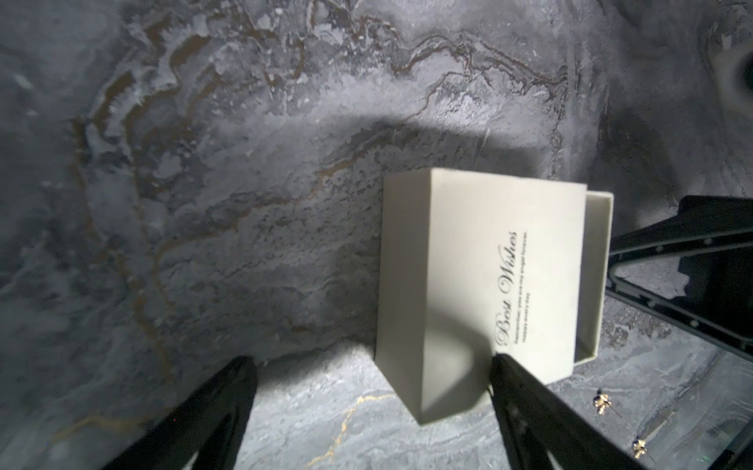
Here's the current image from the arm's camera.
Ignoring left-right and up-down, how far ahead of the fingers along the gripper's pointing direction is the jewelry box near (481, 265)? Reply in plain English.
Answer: Still 0.007 metres.
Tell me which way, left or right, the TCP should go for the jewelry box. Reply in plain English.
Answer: That's right.
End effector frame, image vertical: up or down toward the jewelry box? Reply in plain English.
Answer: Nudge it up.
